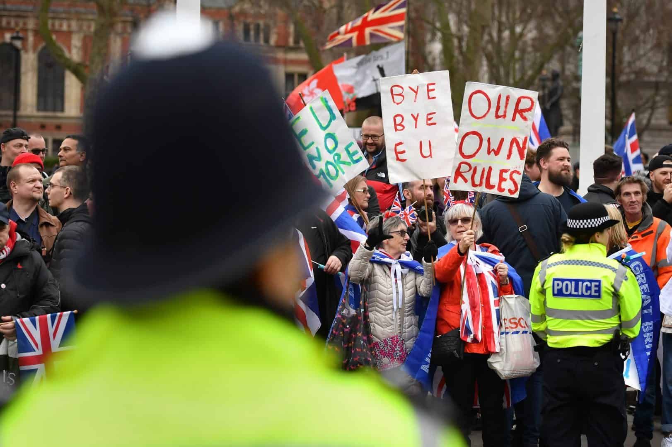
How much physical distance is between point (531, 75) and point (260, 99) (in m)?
66.9

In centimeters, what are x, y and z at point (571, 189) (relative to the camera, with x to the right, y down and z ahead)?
(192, -28, 1634)

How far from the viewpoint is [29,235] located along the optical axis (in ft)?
45.7

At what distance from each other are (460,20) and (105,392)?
68972 millimetres

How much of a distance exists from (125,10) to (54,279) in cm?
5232

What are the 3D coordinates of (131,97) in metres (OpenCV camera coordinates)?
(-0.22, -0.13, 2.12)

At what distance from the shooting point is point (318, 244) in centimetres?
1500

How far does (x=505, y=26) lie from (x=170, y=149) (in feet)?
255

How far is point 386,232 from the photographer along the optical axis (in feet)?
45.9

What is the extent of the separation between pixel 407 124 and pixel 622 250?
1868mm

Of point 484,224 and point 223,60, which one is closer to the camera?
point 223,60

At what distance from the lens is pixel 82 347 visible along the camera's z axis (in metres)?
2.28

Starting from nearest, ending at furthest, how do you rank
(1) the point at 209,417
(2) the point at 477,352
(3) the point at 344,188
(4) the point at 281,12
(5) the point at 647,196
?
(1) the point at 209,417 < (2) the point at 477,352 < (3) the point at 344,188 < (5) the point at 647,196 < (4) the point at 281,12

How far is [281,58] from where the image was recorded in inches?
101

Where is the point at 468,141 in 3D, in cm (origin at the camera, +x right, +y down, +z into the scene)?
(94, -58, 1416)

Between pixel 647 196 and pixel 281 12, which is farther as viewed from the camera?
pixel 281 12

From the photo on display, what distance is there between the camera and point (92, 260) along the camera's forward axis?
7.37ft

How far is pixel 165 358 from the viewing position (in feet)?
6.81

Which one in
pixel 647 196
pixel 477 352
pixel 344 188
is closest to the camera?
pixel 477 352

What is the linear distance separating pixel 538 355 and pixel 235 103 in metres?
12.1

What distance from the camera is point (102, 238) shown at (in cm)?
221

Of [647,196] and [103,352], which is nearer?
[103,352]

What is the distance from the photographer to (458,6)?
70000 mm
